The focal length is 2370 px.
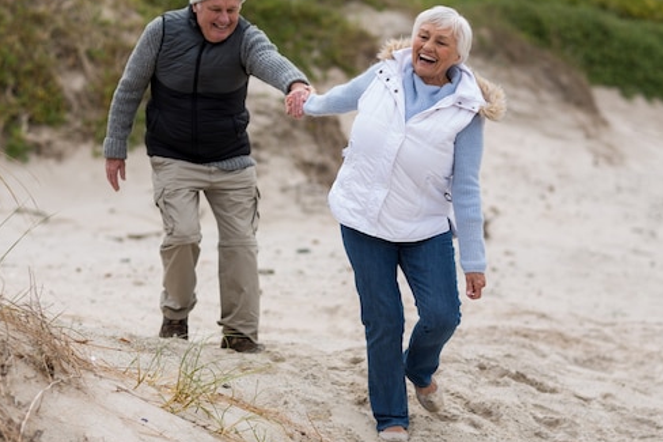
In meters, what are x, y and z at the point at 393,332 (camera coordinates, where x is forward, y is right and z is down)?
(10.22, 0.27, 0.48)

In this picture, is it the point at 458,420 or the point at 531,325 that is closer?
the point at 458,420

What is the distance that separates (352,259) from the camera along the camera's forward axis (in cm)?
1018

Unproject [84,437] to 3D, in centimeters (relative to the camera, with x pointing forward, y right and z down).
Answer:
(808, -84, 74)

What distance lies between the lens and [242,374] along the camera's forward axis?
33.1 feet

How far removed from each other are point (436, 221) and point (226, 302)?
2515 mm

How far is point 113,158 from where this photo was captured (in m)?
12.0

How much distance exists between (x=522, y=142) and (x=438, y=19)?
21.0 m

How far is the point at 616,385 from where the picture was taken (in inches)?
533

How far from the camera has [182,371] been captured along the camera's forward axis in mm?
9689

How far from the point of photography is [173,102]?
11.7 meters

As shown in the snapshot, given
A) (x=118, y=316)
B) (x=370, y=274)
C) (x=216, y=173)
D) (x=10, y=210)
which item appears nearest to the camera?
(x=370, y=274)

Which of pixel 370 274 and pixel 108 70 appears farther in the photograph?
pixel 108 70

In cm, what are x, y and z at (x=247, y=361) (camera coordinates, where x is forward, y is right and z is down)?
(1154, -41, 68)

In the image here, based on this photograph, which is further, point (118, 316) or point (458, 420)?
point (118, 316)

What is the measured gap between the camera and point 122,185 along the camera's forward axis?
72.0ft

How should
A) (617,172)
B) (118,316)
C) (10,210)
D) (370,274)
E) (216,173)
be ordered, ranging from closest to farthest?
(370,274) < (216,173) < (118,316) < (10,210) < (617,172)

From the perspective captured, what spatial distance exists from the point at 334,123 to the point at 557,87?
10.3 meters

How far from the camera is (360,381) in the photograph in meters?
11.6

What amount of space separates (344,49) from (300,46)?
0.73 m

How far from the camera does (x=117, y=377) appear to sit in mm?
9275

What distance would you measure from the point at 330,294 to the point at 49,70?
607cm

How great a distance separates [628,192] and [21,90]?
9.82 m
